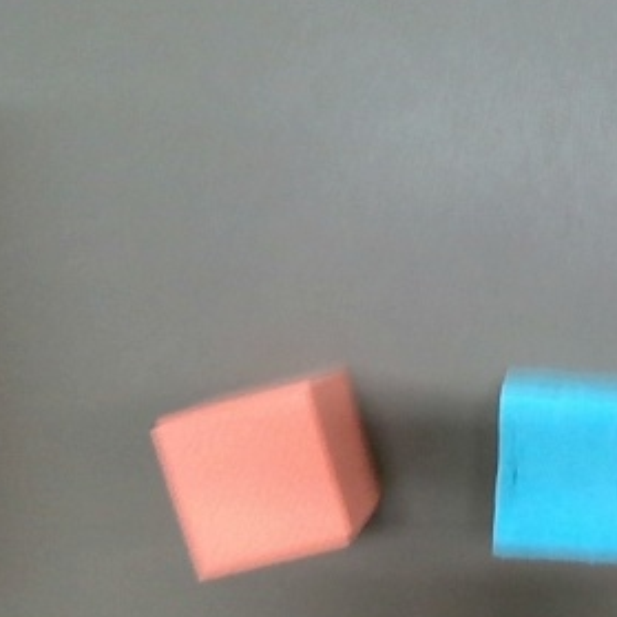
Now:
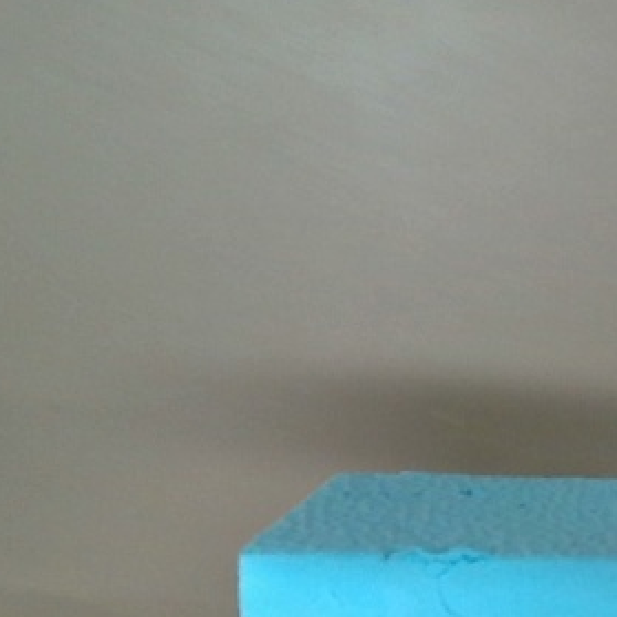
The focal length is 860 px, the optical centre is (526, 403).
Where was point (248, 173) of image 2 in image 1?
out of view
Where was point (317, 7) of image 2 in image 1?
out of view
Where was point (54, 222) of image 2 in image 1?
out of view
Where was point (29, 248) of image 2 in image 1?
out of view
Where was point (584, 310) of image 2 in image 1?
out of view
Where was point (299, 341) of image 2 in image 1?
out of view
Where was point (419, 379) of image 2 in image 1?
out of view
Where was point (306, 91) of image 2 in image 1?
out of view
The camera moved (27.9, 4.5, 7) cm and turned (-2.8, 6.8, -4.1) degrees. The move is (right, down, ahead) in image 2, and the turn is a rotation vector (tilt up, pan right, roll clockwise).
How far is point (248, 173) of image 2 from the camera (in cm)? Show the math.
Same point in image 1: out of view, so can't triangulate
Depth by eye ≈ 31.0 cm
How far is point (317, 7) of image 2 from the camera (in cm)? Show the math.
Same point in image 1: out of view, so can't triangulate
Depth by eye ≈ 30.0 cm
